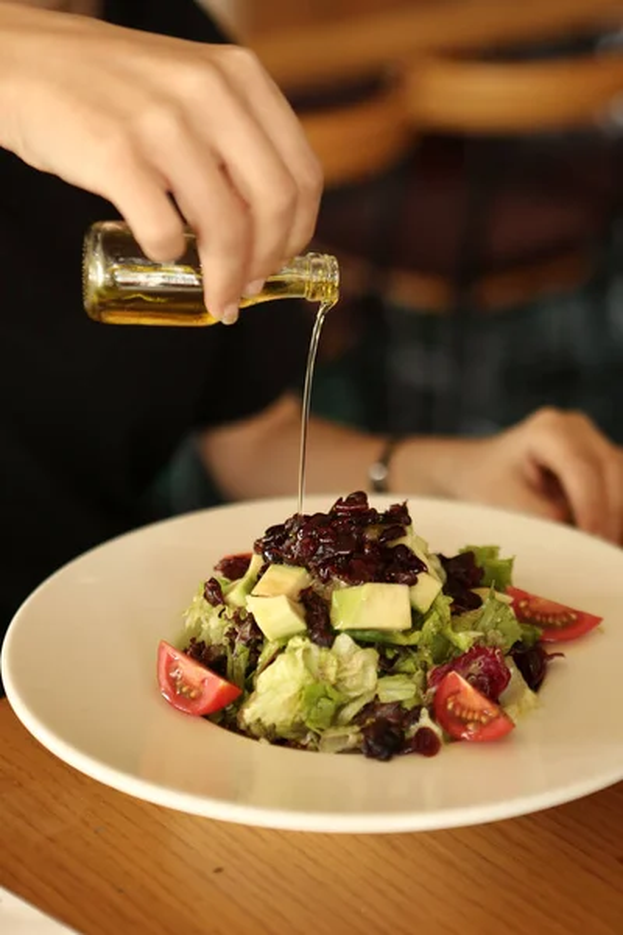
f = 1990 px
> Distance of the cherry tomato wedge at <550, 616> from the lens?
85.8 centimetres
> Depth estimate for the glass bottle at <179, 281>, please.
79.9 centimetres
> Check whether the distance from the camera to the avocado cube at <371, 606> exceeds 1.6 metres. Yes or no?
no
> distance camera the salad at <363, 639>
80.1 centimetres
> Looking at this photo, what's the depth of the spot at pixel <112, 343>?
111.2 centimetres
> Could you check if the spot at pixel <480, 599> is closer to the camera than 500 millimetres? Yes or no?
no
